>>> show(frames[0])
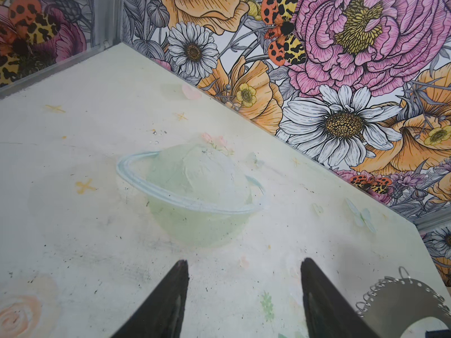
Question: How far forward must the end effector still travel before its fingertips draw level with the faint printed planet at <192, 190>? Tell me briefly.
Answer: About 215 millimetres, forward only.

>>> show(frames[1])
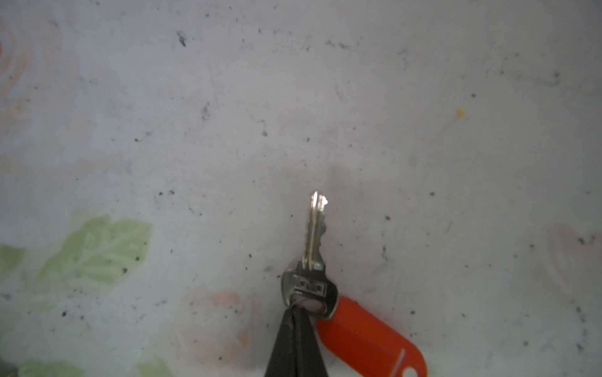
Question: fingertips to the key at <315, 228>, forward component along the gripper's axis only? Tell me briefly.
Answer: 19 millimetres along the approach axis.

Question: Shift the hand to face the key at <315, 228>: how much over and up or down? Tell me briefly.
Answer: The offset is 10 millimetres right and 33 millimetres up.

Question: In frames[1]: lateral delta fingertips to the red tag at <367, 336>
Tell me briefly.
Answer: Maybe 33 millimetres right.

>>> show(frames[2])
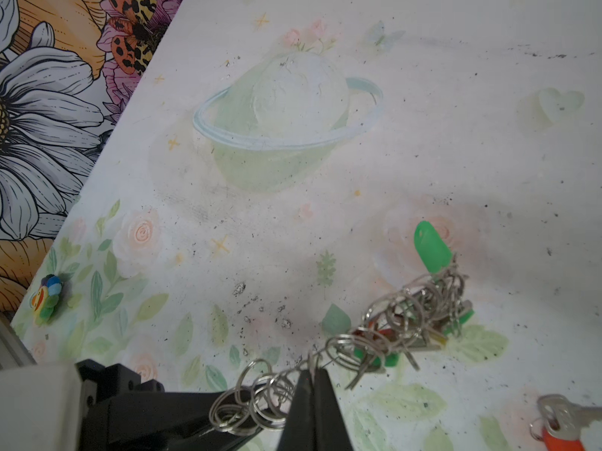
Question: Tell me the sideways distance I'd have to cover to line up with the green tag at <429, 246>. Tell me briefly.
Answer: Close to 112 millimetres right.

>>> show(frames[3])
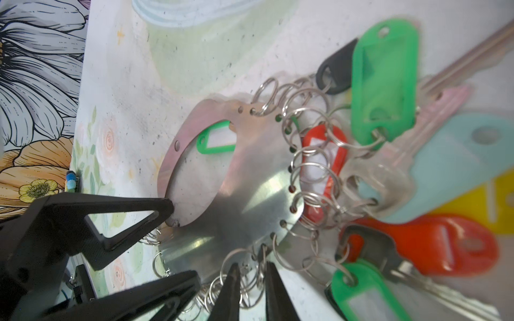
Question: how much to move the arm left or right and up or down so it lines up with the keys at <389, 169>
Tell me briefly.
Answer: Just 61 millimetres right and 52 millimetres up.

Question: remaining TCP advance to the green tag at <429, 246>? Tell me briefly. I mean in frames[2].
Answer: Estimated 146 millimetres.

